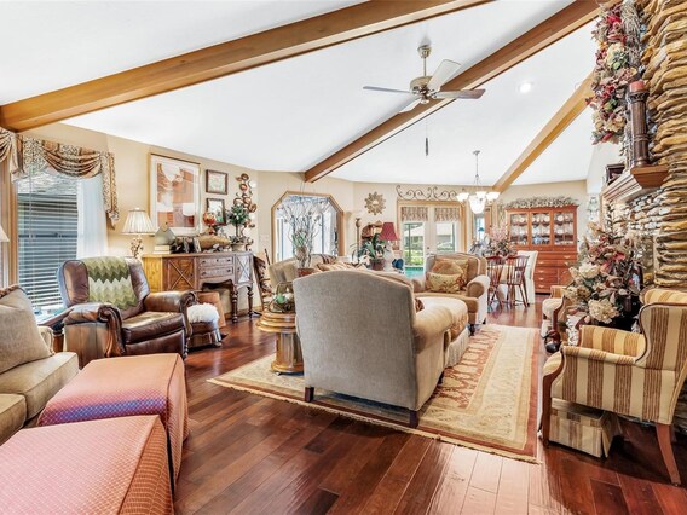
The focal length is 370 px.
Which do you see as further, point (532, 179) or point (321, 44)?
point (532, 179)

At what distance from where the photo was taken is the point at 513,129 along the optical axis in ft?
21.6

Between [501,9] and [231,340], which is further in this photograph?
[231,340]

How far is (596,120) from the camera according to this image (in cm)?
347

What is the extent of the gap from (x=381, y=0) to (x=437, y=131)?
3.67m

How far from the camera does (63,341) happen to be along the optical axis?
11.1 feet

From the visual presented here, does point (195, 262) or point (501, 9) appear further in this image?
point (195, 262)

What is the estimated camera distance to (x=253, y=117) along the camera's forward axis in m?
4.51

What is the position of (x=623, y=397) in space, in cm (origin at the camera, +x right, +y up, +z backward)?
(147, -74, -202)

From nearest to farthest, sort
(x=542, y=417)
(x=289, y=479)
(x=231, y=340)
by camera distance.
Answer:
(x=289, y=479)
(x=542, y=417)
(x=231, y=340)

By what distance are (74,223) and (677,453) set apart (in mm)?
5285

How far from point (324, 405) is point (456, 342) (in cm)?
151

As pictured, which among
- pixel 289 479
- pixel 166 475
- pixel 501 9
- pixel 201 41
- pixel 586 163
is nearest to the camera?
pixel 166 475

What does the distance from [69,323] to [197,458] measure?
6.77 feet

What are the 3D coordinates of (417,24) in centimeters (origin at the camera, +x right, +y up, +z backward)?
(68, 216, -347)

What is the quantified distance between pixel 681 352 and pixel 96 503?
2545 mm

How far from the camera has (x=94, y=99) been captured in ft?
9.74

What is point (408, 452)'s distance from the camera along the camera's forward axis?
212 centimetres

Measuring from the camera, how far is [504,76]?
4989mm

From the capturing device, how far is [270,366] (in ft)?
11.6

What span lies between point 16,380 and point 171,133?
129 inches

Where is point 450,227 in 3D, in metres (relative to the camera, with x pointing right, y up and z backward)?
(2.63, 0.73, -9.29)

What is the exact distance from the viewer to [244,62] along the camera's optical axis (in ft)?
9.95
